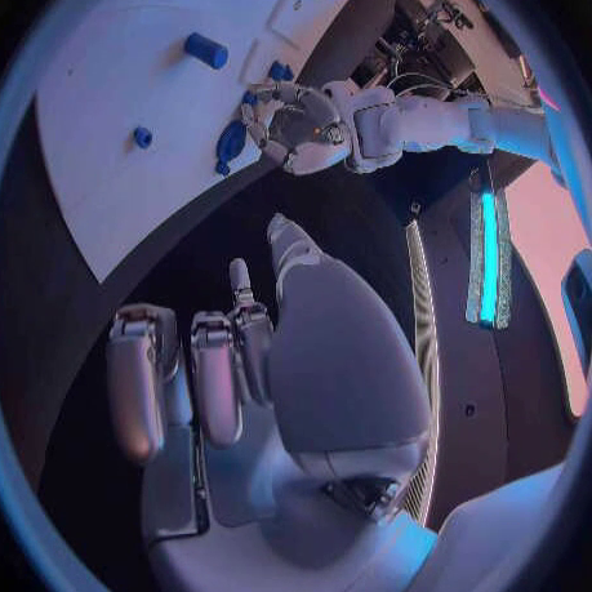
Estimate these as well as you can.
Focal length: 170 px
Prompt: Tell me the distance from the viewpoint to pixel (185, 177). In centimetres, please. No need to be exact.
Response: 19

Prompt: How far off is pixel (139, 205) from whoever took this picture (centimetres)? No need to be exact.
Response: 15

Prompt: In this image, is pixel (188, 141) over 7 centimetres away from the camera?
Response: Yes.

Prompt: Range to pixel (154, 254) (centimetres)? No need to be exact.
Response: 25

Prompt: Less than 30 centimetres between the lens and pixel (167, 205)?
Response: Yes.

